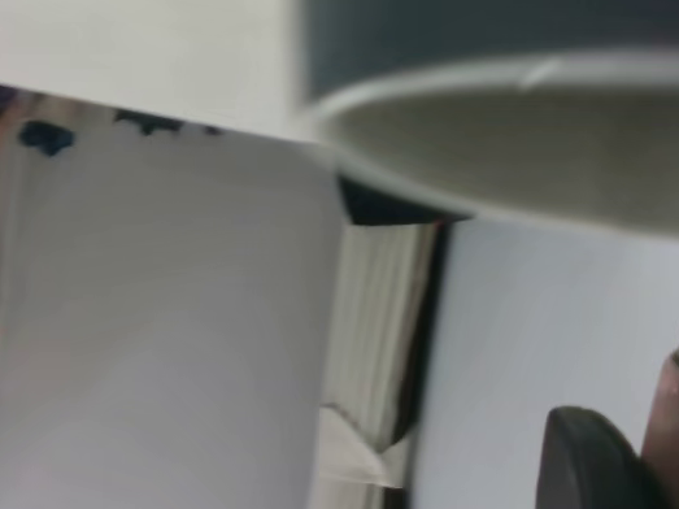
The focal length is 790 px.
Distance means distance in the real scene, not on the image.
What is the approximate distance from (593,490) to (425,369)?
117.0 centimetres

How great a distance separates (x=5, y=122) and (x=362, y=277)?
676mm

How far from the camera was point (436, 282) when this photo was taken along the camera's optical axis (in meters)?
1.245

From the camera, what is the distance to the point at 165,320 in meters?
1.510

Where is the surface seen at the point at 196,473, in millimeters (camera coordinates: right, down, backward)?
(-275, 423, -1518)

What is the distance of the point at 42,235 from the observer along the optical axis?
151.7 centimetres

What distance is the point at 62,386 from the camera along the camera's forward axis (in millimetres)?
1526

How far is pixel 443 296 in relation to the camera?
3.958ft

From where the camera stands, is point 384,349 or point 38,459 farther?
point 38,459

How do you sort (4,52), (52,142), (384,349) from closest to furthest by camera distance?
(4,52)
(384,349)
(52,142)

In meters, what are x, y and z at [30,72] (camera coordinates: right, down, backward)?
(-0.208, -0.123, -0.543)

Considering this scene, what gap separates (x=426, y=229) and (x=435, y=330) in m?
0.158

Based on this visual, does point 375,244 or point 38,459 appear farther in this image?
point 38,459

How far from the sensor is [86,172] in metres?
1.507

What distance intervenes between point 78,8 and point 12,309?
1.267 meters

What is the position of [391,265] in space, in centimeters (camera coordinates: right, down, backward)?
(8.3, 1.8, -126.3)

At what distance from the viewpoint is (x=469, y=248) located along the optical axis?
1.124 metres

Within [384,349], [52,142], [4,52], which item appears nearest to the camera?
[4,52]

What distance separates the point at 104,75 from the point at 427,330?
82.8 cm

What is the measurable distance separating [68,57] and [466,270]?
0.738 m

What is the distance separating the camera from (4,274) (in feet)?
4.991

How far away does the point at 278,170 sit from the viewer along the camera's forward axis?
1.491 metres

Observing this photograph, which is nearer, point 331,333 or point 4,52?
point 4,52
